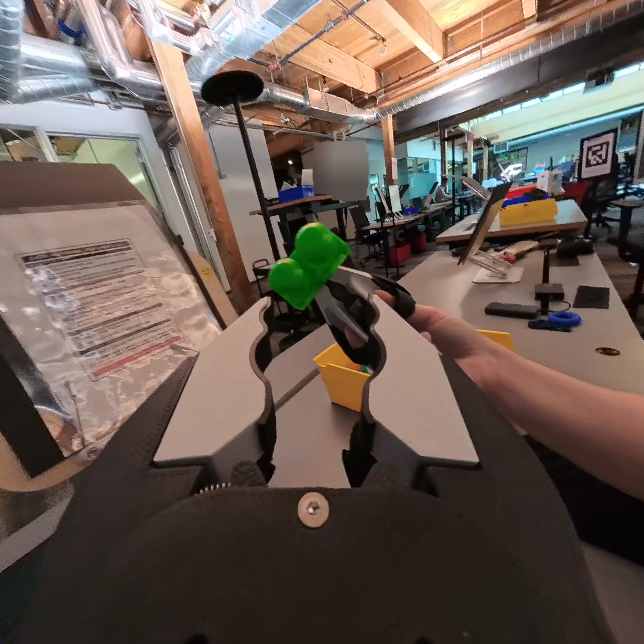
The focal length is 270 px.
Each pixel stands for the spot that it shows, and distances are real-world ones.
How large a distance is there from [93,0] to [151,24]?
1.939ft

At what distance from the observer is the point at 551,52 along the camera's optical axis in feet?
13.736

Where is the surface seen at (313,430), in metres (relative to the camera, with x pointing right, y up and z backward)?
(-0.015, -0.193, -0.481)

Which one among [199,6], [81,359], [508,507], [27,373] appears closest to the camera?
[508,507]

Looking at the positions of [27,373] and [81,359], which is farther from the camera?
[81,359]

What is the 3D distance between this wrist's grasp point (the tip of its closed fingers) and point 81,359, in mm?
366

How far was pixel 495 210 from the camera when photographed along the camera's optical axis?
1.113m

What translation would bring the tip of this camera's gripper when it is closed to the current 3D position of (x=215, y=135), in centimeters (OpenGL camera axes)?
(-188.0, 329.9, -463.5)

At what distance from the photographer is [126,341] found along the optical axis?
1.247ft

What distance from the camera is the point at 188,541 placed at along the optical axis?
4.6 centimetres

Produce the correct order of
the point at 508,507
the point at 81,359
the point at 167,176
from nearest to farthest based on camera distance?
the point at 508,507 < the point at 81,359 < the point at 167,176

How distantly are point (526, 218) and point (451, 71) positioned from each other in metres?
4.950

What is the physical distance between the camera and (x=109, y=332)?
370mm

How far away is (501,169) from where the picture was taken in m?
4.928

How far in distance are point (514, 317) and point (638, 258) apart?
1394 millimetres

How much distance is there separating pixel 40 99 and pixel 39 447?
12.120 feet

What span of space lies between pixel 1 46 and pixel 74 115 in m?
1.211

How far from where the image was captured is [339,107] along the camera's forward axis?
4828 millimetres

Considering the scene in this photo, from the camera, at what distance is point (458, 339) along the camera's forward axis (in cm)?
25.4

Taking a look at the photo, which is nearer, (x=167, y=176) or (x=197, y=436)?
(x=197, y=436)

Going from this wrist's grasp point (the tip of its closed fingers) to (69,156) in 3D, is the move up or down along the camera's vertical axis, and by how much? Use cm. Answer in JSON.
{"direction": "up", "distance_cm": 227.2}

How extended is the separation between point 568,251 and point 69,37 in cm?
429.8

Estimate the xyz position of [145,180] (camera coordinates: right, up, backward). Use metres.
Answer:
(-2.385, 1.910, -3.642)

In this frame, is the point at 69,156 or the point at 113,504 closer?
the point at 113,504

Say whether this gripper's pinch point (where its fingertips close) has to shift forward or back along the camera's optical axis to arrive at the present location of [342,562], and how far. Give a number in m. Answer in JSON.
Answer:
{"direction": "back", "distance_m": 0.109}

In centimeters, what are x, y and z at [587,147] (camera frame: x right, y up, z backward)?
(203.7, 134.2, -207.3)

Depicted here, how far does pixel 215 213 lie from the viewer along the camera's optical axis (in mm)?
2870
